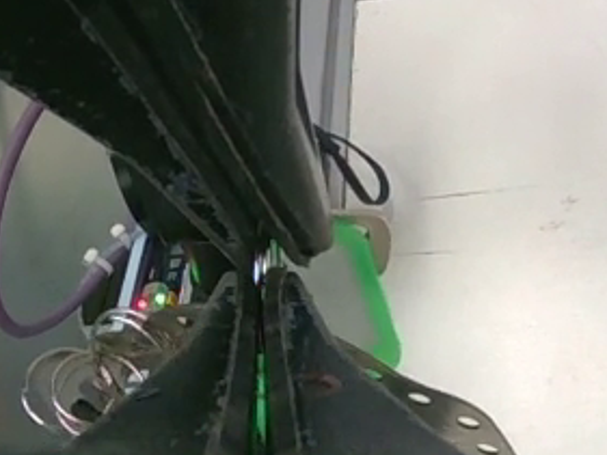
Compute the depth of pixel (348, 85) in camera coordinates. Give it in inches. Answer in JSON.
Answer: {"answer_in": 24.1}
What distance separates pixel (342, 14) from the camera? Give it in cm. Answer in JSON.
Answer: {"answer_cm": 67.2}
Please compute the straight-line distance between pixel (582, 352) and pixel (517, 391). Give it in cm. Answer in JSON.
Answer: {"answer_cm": 3.6}
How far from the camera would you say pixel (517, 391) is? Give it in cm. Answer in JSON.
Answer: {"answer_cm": 43.2}
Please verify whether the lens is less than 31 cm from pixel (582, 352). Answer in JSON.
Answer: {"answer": false}
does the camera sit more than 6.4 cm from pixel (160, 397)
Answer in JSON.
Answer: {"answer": true}
